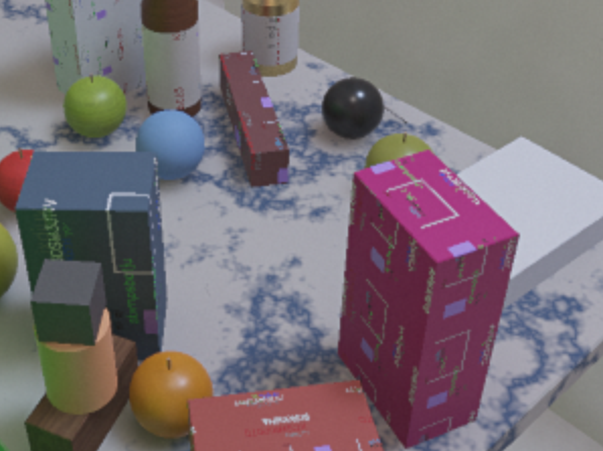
[INFO] d_depth(the ball at (353, 108), the block at (69, 302)): 34.1 cm
[INFO] camera-to-box at (421, 294) distance: 58.7 cm
[INFO] the ball at (353, 108) / the block at (69, 302) distance: 42.2 cm
